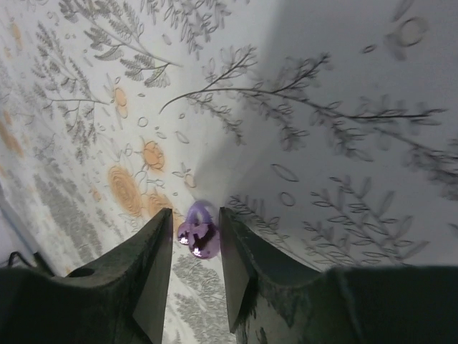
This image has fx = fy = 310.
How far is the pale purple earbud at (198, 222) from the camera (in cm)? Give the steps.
Actual span ≈ 2.9 cm
Endpoints: (198, 201), (198, 257)
Span in pixels = 257 − 201 = 56 px
Distance from the camera = focal length × actual span / span in pixels = 310 × 2.9 / 56 = 16.1 cm
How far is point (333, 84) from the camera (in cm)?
9.3
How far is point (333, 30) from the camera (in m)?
0.087
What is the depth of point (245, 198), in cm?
13.8
